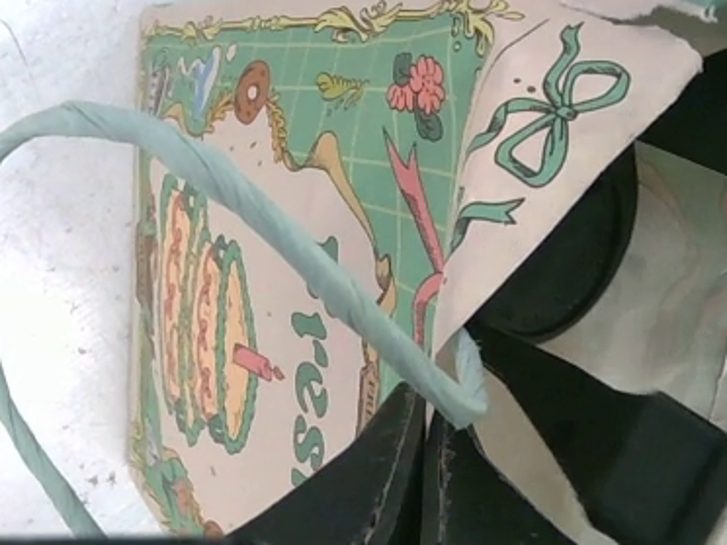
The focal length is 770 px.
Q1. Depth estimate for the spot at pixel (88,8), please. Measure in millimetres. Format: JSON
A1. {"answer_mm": 327}

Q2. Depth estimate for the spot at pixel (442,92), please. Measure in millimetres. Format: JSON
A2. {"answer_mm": 143}

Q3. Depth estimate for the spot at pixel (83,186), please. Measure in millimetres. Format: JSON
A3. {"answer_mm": 341}

